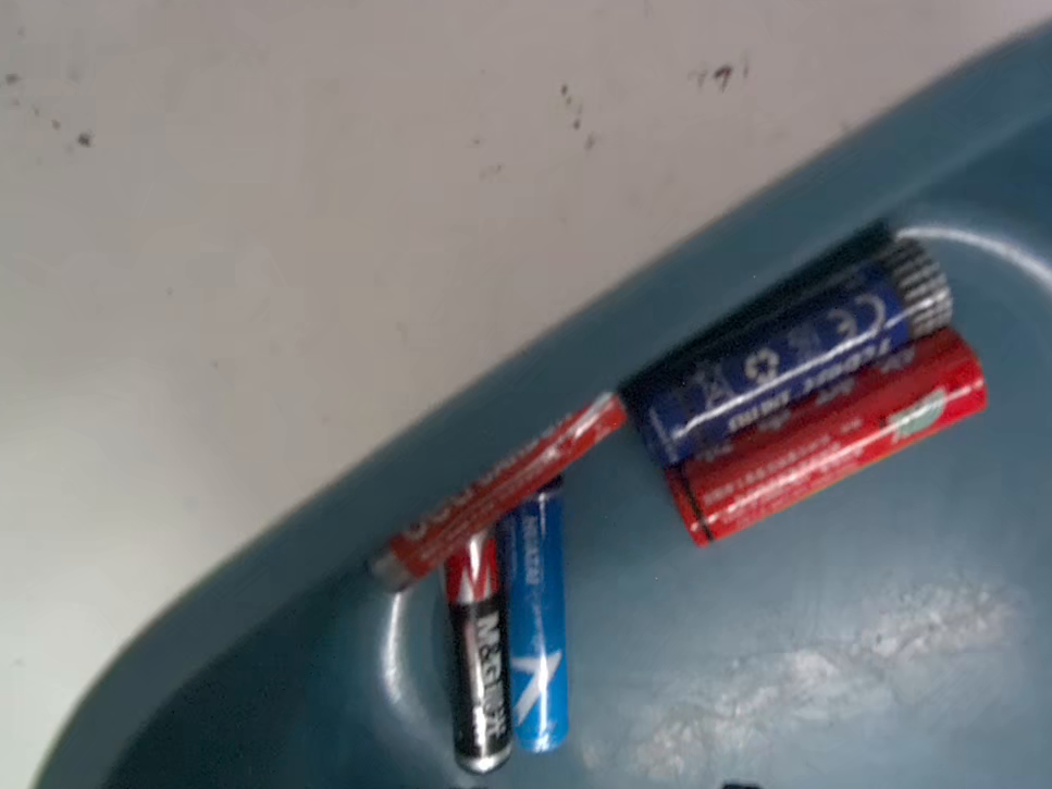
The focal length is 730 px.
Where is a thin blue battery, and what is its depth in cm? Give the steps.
Position in the image: (534, 556)
Edges: (529, 498), (538, 752)
Span in the image = sqrt((538 - 529)**2 + (752 - 498)**2) = 254 px
Real span ~ 4.3 cm
Distance = focal length * real span / span in the image = 730 * 4.3 / 254 = 12.4 cm
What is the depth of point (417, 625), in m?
0.129
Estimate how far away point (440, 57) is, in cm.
11.0
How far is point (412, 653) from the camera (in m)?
0.130
